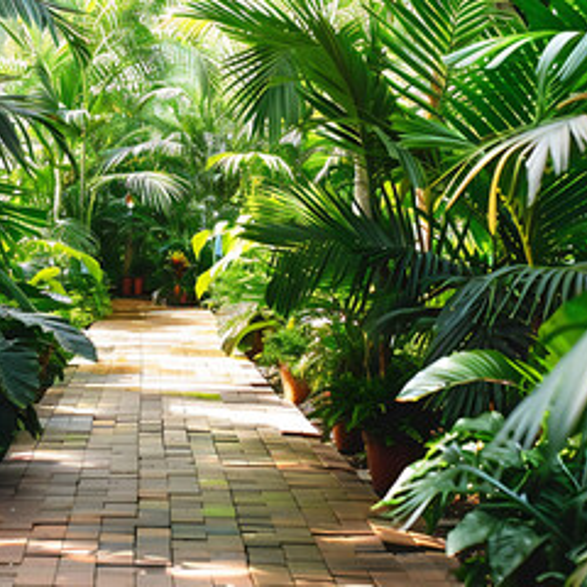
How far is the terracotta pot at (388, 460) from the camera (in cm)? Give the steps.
Edges: (380, 435), (380, 496)
Actual size ≈ 20.7 cm
Apparent size = 496 − 435 = 61 px
Focal length ≈ 1090 px
Depth = focal length × actual size ÷ apparent size = 1090 × 20.7 ÷ 61 = 369.9 cm
